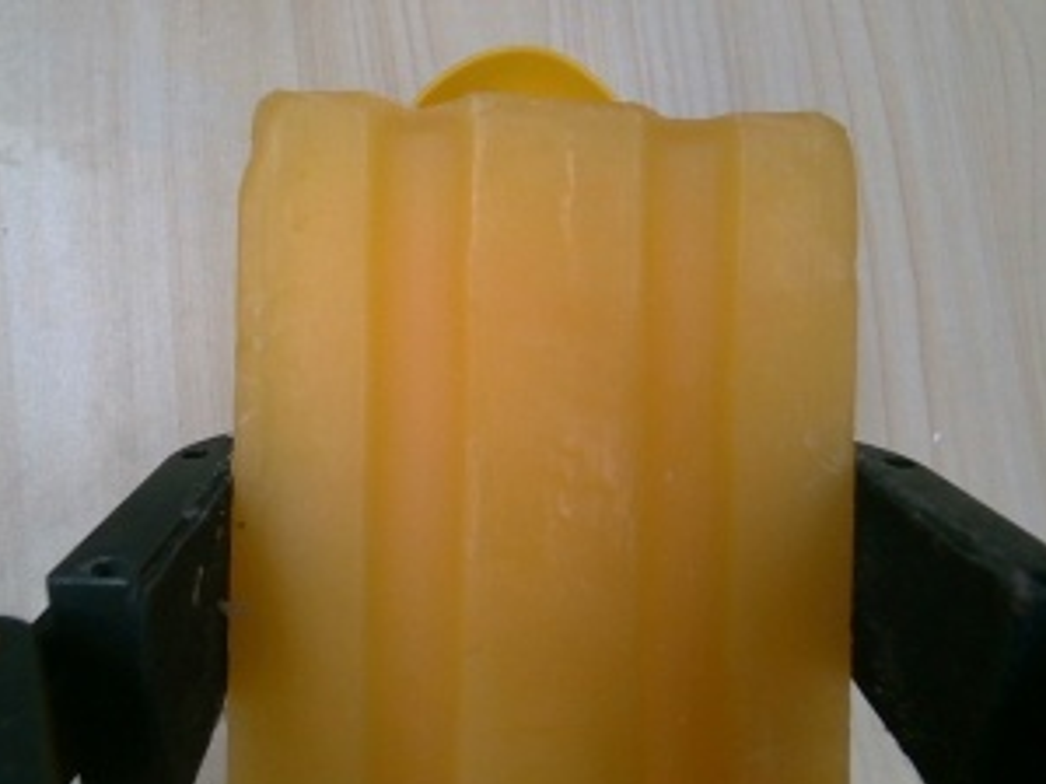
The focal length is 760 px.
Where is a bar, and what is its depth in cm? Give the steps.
Position in the image: (540, 474)
Opposite edges: (236, 448), (851, 448)
Size in pixels = 851 - 236 = 615 px
Physical size ≈ 6.7 cm
Depth = focal length × physical size / size in pixels = 760 × 6.7 / 615 = 8.3 cm
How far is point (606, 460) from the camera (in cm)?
8.0
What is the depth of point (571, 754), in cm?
7.9
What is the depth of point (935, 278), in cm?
23.7
